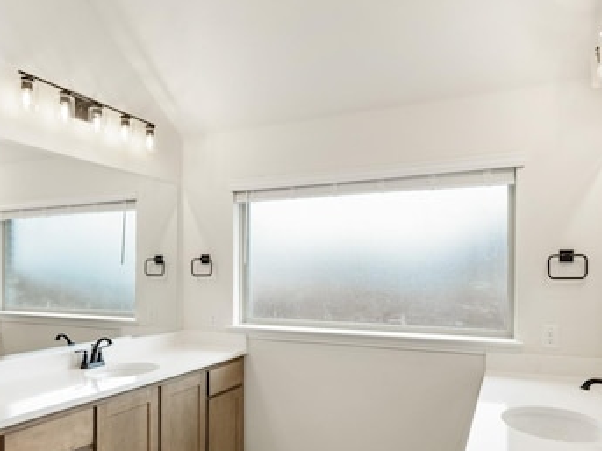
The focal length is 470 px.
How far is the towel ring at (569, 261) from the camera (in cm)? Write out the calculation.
Edges: (546, 264), (589, 264)
Actual span ≈ 22.7 cm
Apparent span = 589 - 546 = 43 px
Distance = focal length × actual span / apparent span = 470 × 22.7 / 43 = 248.1 cm
